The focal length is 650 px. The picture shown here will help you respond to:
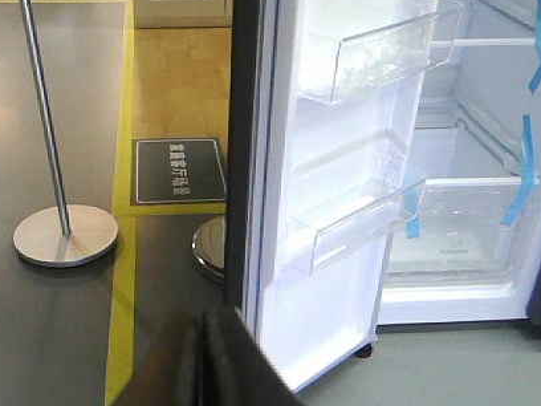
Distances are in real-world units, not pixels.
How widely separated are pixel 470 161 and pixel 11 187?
1282mm

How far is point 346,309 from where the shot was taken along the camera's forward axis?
1.259 metres

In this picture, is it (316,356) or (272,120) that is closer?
(272,120)

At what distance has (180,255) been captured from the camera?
1.673m

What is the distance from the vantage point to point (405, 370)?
4.514ft

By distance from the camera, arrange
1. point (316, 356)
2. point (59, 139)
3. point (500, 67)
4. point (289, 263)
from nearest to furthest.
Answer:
point (289, 263) < point (316, 356) < point (500, 67) < point (59, 139)

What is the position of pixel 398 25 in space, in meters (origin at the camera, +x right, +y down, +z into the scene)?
(0.158, -0.222, 0.841)

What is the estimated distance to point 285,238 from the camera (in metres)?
0.983

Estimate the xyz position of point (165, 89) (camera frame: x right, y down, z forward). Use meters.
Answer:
(-0.431, -0.465, 2.651)

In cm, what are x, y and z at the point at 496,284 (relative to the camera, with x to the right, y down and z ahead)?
(48.4, 17.6, 149.6)

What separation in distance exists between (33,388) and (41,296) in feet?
0.941

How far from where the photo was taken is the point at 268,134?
0.865 m

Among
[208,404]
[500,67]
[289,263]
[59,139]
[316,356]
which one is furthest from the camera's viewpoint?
[59,139]

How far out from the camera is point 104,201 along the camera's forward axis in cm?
188.6

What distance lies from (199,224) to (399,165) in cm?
80.7

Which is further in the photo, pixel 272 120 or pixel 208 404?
pixel 272 120

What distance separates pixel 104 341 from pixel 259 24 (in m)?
0.856

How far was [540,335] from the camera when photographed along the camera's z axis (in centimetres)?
150.2

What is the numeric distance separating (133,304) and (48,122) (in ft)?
1.532

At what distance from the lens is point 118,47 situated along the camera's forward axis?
3.123m

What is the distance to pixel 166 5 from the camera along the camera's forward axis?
3.427 meters

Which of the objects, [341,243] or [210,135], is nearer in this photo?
[341,243]

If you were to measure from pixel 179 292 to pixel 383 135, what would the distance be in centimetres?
69.2
